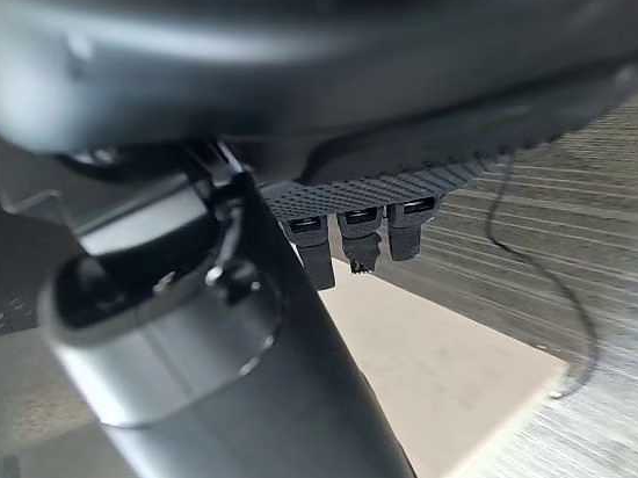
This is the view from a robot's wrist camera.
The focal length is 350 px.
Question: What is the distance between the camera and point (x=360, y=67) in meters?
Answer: 0.054 m

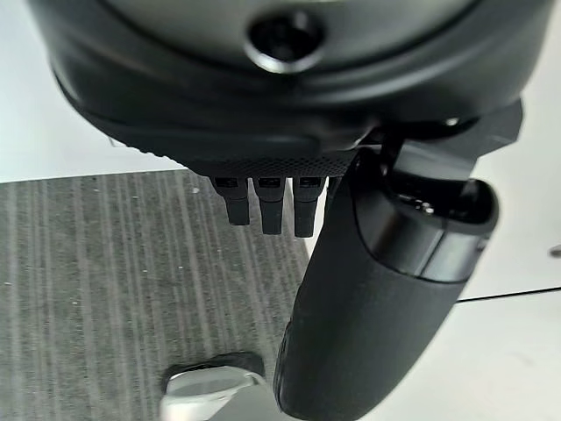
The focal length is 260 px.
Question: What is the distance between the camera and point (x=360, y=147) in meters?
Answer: 0.064 m

